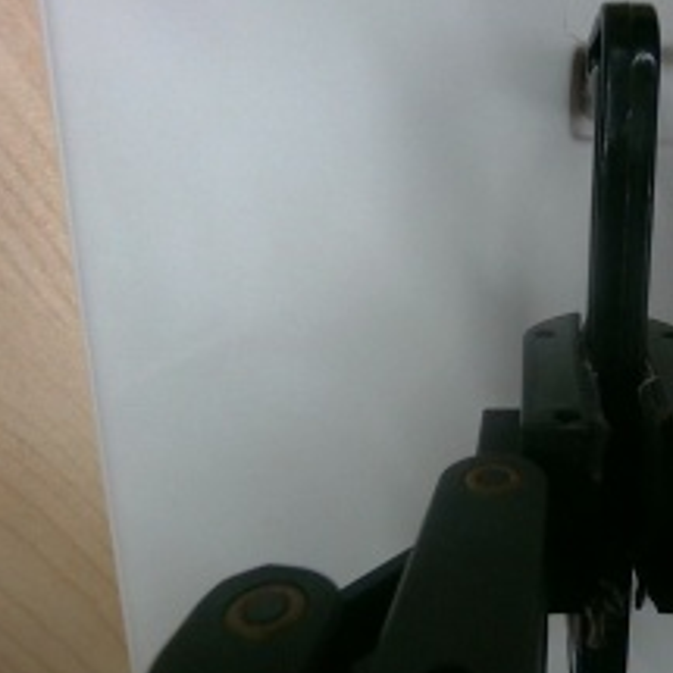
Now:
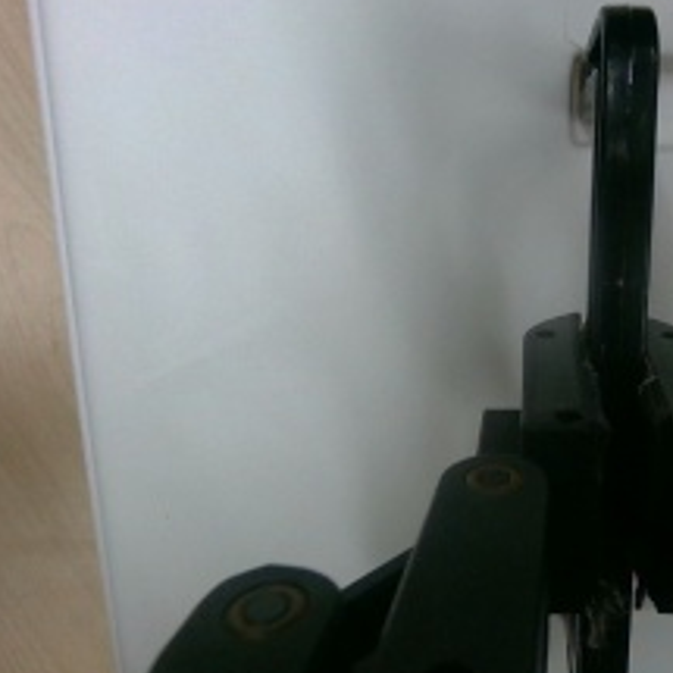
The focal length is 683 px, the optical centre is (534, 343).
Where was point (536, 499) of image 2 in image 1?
on the gripper
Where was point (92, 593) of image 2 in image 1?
out of view
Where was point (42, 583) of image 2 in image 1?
out of view
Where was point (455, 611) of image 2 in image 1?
on the gripper
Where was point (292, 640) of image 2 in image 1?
on the gripper
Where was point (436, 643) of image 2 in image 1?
on the gripper
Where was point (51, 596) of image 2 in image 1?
out of view
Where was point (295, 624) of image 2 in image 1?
on the gripper
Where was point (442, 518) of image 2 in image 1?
on the gripper
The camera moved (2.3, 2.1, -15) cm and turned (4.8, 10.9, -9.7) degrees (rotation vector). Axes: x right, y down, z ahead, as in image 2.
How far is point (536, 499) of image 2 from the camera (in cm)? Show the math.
In image 1: it moves with the camera, so can't triangulate
Depth ≈ 7.1 cm
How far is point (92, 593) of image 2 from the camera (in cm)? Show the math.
In image 1: out of view, so can't triangulate
Depth ≈ 28.1 cm
